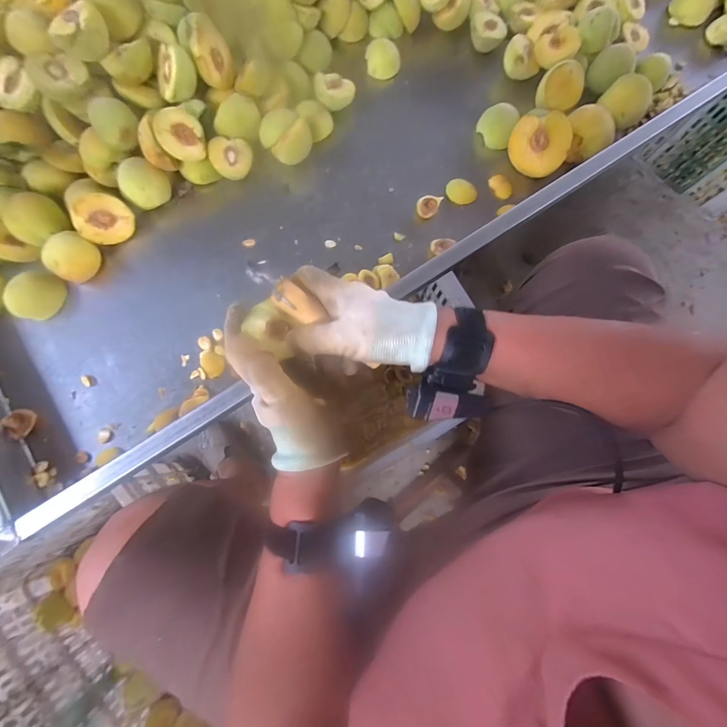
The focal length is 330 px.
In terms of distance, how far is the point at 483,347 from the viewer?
0.812ft

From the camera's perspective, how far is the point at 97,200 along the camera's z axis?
417 mm

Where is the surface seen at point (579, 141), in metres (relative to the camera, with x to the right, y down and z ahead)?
(0.307, -0.316, 0.470)

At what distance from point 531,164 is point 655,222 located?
1.053 ft

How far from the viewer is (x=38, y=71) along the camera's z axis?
392 millimetres

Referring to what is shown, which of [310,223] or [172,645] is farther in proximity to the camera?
[310,223]

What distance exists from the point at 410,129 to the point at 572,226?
0.45m

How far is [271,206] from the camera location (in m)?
0.47

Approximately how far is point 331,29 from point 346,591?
76.8 centimetres

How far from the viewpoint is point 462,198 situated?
473 mm

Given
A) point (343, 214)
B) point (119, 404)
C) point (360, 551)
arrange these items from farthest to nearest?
point (343, 214)
point (119, 404)
point (360, 551)

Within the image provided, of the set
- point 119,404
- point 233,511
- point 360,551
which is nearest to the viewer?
point 360,551

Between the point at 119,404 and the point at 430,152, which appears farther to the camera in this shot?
the point at 430,152

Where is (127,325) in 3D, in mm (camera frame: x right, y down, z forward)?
(-308, -50, 431)

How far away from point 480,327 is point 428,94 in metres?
0.49

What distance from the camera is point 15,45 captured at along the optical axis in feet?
1.30

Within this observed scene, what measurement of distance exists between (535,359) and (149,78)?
59.3 centimetres

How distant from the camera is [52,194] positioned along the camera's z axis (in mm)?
456

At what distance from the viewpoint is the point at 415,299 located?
2.349 feet

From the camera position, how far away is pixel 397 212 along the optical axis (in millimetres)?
468

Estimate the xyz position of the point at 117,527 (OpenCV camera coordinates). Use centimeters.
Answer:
(-22.3, 14.9, 30.0)

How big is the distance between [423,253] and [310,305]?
9.36 inches

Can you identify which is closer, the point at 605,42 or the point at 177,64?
the point at 177,64
